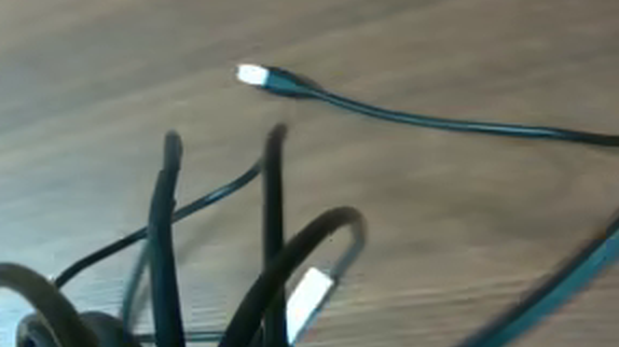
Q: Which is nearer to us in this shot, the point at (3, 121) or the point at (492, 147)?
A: point at (492, 147)
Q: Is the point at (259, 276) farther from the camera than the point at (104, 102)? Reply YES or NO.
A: NO.
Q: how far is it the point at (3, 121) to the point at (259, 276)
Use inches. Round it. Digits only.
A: 7
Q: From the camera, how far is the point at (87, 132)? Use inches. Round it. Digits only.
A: 13
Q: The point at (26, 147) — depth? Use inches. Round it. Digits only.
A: 13
